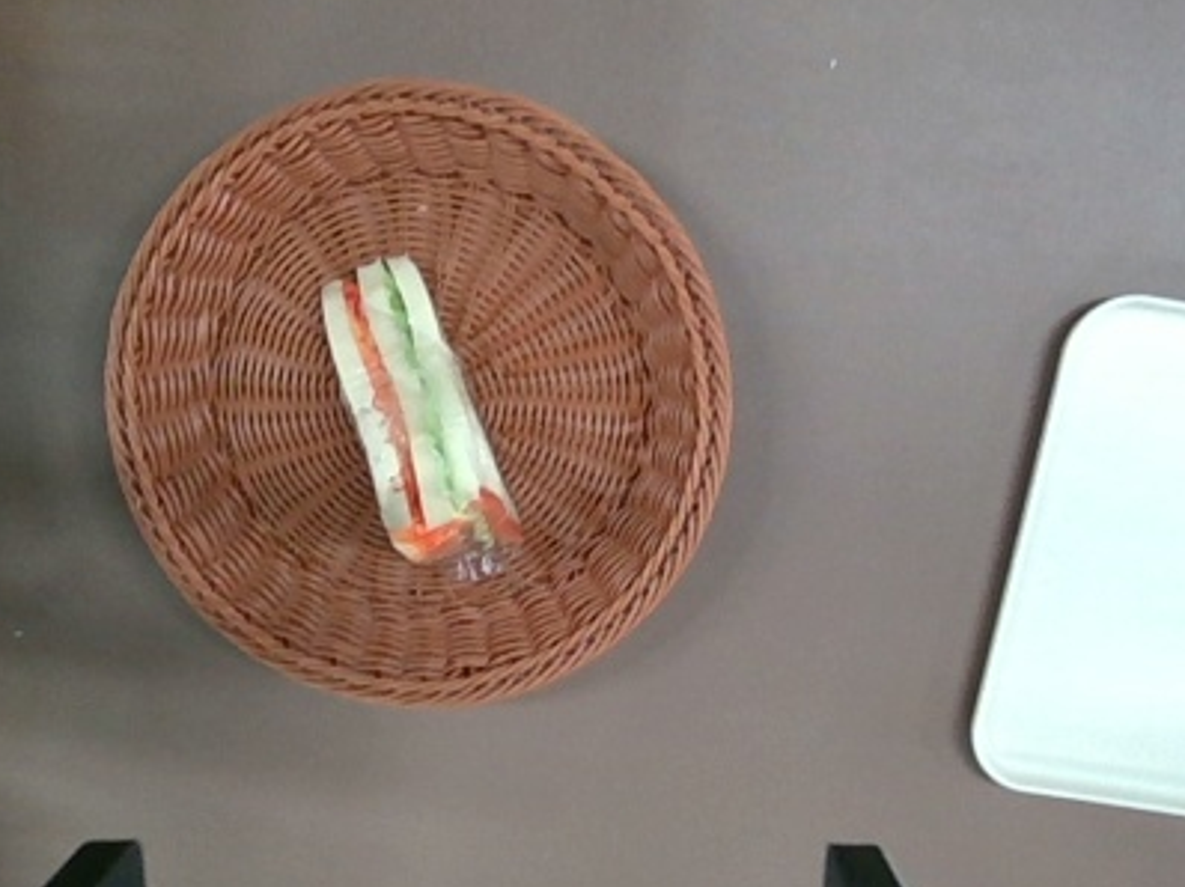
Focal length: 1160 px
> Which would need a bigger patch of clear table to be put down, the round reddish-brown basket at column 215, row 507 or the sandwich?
the round reddish-brown basket
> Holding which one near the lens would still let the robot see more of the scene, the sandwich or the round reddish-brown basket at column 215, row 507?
the sandwich
